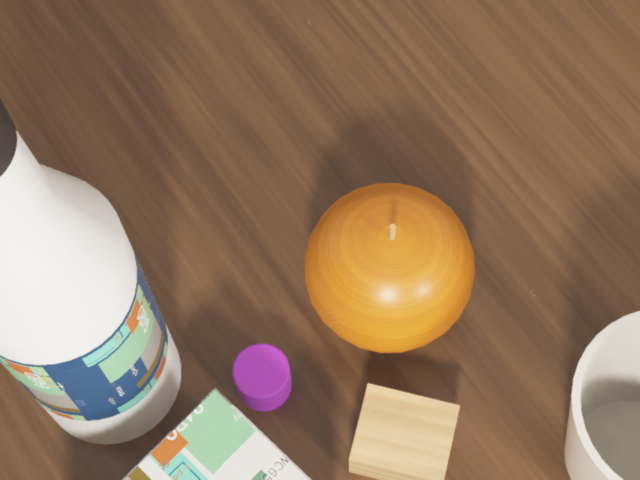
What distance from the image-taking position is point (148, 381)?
45.3cm

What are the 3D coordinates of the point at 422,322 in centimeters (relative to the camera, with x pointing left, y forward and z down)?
(-4.0, 46.2, 3.2)

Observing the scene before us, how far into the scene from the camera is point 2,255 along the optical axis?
337mm

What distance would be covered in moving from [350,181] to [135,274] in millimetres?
166

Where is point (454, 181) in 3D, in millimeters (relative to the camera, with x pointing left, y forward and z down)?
(-62, 538, -27)

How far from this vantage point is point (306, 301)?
0.52 metres

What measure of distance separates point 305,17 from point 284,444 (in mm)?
212

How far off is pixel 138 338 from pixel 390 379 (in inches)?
5.09

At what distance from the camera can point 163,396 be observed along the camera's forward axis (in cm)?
48.1

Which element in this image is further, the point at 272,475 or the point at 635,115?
the point at 635,115

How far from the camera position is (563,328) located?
1.672 ft

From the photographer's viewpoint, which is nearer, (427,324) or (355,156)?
(427,324)

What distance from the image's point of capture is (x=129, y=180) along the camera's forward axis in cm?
54.2

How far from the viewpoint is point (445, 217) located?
47.0 cm

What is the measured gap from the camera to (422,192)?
1.568 feet

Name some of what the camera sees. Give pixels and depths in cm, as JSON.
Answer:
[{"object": "cylinder", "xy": [262, 377], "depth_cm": 48.1}]

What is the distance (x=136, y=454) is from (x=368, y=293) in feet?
0.41

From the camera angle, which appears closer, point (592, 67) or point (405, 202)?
point (405, 202)
